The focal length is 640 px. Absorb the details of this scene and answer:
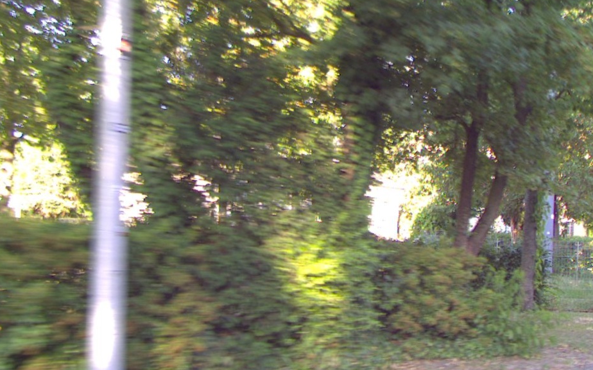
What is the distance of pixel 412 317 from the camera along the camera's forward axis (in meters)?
6.36

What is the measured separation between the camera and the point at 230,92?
5.50m

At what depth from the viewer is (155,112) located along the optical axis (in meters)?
4.87

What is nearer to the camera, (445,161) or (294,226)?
(294,226)

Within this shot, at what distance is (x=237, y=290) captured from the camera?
15.4 feet

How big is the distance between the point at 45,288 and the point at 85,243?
372 mm

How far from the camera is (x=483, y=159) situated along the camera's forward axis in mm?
8861

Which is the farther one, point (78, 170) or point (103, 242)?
point (78, 170)

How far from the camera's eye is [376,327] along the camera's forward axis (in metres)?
6.67

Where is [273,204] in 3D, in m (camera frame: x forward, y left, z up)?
(5.04, 0.18, -0.15)

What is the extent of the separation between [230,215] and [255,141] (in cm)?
57

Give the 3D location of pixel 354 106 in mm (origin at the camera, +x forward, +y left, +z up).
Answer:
(5979, -535, 687)

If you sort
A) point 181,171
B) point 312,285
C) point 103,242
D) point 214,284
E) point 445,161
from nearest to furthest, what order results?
point 103,242 < point 214,284 < point 181,171 < point 312,285 < point 445,161

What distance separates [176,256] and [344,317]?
6.08 feet

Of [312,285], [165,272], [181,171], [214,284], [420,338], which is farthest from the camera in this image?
[420,338]

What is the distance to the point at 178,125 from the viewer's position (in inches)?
187

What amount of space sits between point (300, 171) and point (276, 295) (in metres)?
1.04

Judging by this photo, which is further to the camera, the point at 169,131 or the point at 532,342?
the point at 532,342

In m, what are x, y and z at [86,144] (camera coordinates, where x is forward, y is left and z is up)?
(5.12, 1.68, 0.31)

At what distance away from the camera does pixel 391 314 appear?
632cm

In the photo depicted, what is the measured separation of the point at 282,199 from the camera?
5139 mm

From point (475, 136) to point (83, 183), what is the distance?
489 cm

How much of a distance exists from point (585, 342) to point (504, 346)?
1.47 metres
